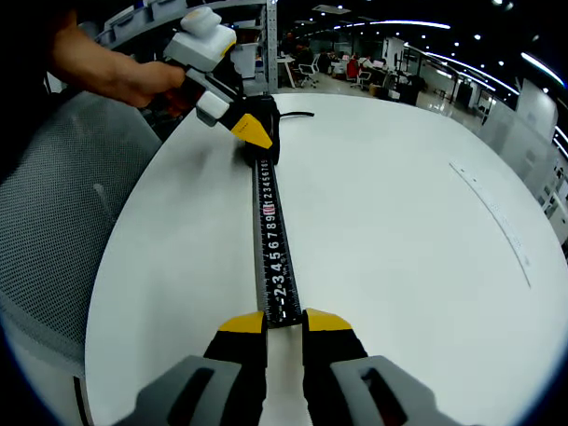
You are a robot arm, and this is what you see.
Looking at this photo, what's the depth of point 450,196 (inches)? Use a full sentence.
The estimated depth of point 450,196 from the camera is 8.9 in.
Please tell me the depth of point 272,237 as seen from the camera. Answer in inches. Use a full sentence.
The depth at point 272,237 is 6.2 in.
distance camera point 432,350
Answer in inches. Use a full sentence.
The distance between the lens and point 432,350 is 3.8 in.
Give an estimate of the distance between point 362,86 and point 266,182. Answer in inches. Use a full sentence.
Measured in 3D, the distance from point 362,86 to point 266,182 is 203.1 in.
